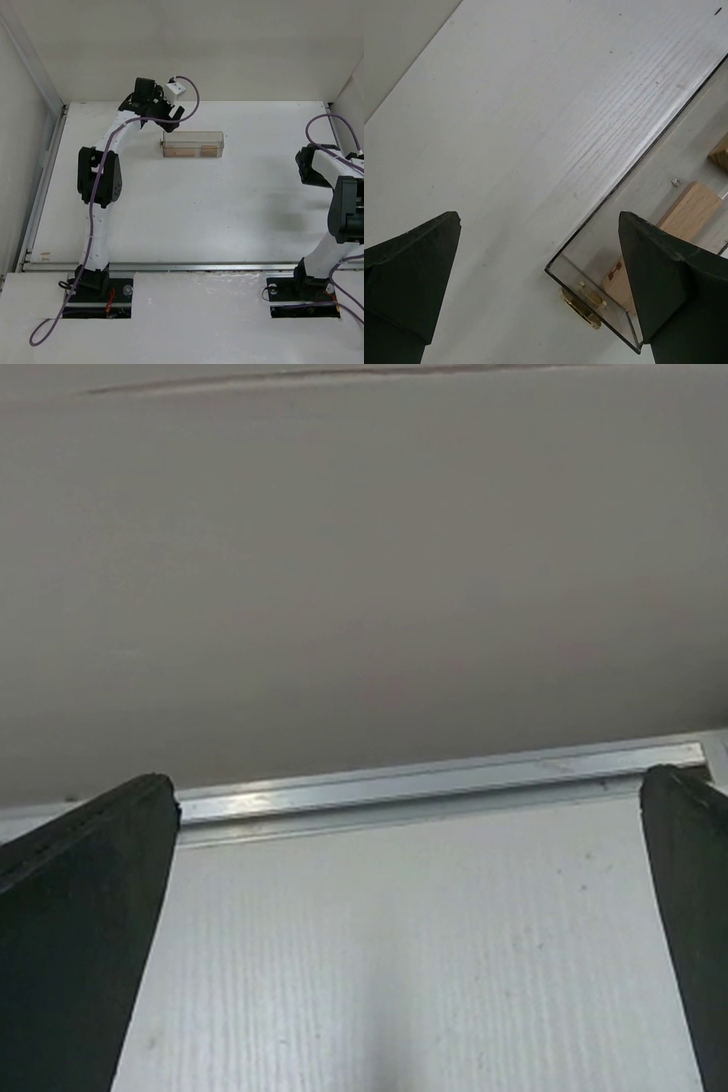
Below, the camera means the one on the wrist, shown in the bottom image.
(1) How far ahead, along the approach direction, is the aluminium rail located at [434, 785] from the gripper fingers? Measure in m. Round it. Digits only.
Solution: 0.10
